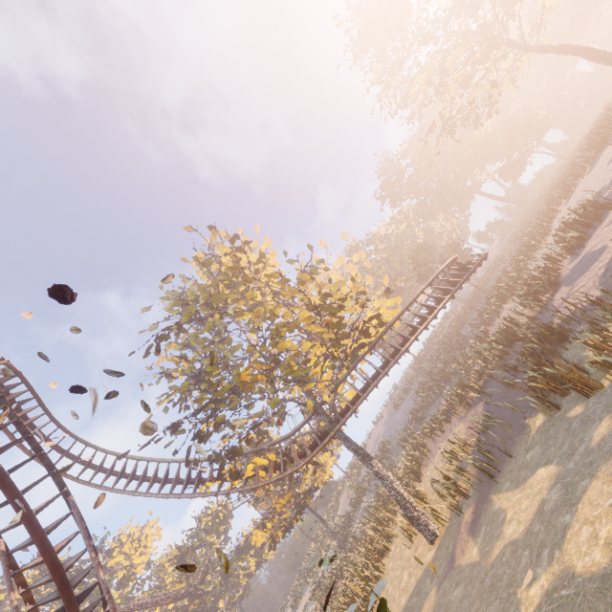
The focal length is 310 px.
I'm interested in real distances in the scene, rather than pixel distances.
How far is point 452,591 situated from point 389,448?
3032cm

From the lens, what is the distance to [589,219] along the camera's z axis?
55.0ft

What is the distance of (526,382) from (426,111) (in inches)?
3302

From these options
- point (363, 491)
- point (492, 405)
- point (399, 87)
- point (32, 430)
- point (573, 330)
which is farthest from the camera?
point (363, 491)

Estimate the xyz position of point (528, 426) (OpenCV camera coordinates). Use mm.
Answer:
(8611, 4685, 11852)

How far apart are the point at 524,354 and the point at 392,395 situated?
57.0 metres

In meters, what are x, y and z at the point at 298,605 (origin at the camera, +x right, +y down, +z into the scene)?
(-1.00, 41.61, 42.47)

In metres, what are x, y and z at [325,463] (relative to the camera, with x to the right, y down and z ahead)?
(2.40, 19.25, 37.44)

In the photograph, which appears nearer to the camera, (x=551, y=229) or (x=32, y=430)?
(x=32, y=430)

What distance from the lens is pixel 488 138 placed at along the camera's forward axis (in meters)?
57.1

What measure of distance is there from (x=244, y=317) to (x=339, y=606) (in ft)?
75.3

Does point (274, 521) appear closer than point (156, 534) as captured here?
Yes

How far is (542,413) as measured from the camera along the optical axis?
11461 mm

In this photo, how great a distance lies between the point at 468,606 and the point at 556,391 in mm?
7293

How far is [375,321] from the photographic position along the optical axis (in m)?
18.6

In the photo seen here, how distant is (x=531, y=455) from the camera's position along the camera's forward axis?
10.5 metres

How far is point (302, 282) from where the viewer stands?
13.8 meters

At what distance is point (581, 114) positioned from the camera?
67.7 meters

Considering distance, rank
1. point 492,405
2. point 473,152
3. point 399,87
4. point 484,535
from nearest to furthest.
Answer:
point 484,535 < point 492,405 < point 399,87 < point 473,152

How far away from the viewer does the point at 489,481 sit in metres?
12.2

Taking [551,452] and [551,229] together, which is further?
[551,229]

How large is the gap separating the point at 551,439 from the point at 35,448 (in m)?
18.6

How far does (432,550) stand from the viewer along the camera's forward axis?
44.6ft
